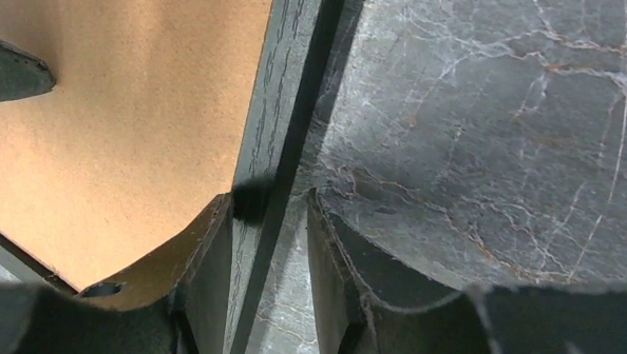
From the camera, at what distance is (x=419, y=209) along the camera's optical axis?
13.9 cm

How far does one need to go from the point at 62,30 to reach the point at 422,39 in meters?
0.139

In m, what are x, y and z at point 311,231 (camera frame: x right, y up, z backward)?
(-0.001, -0.016, -0.136)

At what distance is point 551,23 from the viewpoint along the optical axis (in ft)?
0.360

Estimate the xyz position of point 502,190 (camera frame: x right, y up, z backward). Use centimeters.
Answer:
(5.1, -0.3, -12.8)

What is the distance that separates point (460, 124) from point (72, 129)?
154 millimetres

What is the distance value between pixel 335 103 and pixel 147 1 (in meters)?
0.074

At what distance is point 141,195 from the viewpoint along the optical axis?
18.0cm

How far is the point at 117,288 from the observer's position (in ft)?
0.234

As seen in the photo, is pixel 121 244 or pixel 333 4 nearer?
pixel 333 4

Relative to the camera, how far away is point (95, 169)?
0.614 ft

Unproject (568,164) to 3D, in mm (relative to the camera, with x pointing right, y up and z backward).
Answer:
(63, 3, -119)

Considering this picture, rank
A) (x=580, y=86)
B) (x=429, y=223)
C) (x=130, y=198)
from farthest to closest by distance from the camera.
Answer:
(x=130, y=198)
(x=429, y=223)
(x=580, y=86)

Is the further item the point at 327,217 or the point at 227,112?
the point at 227,112

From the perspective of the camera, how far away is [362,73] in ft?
0.434

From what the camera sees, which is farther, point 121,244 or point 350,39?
point 121,244

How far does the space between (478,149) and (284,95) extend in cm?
5.6

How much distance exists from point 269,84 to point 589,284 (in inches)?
4.02

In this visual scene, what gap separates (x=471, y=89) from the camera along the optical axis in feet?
0.400

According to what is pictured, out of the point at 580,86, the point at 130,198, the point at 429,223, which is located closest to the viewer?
the point at 580,86

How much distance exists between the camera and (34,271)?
0.734 feet

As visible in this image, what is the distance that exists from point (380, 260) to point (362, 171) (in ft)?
0.180

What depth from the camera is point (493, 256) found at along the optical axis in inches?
5.32
